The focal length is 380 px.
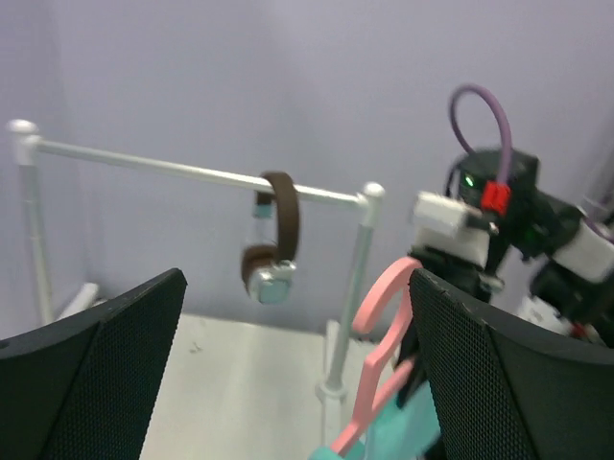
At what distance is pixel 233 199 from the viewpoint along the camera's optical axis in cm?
79.4

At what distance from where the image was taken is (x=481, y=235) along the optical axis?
0.976 feet

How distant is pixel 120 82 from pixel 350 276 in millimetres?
555

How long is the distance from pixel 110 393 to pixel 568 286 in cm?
61.6

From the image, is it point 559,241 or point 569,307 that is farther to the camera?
point 569,307

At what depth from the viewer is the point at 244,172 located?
76.5cm

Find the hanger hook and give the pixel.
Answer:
(395,335)

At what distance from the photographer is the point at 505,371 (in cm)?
8.3

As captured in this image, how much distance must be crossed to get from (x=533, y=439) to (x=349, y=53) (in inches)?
27.16

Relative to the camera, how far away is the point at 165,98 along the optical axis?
0.703m

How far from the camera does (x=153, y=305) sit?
119mm

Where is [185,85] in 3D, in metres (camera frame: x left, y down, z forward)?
(0.237, -0.275, 0.692)

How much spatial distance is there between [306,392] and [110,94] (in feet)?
2.268

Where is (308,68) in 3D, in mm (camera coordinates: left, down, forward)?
(8, -298, 674)

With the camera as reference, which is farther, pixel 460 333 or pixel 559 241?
pixel 559 241

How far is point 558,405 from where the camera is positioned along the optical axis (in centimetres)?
6.6

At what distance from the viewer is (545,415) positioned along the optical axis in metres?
0.069

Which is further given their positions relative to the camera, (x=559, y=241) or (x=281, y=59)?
(x=281, y=59)
